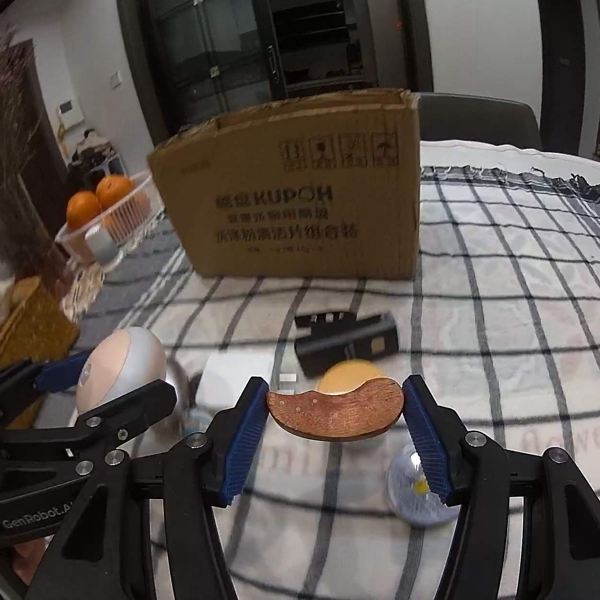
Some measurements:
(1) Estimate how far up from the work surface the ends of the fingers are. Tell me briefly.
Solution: The drop is 6.2 cm.
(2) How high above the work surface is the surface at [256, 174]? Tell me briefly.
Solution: It's 11.1 cm up.
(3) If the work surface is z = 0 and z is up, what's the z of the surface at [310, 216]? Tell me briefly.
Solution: It's 7.0 cm up.
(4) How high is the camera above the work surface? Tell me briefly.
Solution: It's 17.9 cm up.
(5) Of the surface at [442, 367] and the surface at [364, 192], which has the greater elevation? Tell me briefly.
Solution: It's the surface at [364, 192].
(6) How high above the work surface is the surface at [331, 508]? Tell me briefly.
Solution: It's 0.0 cm up.
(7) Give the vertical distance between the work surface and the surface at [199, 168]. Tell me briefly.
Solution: Its height is 12.5 cm.
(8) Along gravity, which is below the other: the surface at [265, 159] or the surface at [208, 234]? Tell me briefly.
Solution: It's the surface at [208, 234].
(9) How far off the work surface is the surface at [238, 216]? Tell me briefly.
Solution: It's 7.5 cm up.
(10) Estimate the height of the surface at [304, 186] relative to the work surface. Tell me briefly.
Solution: Its height is 9.6 cm.
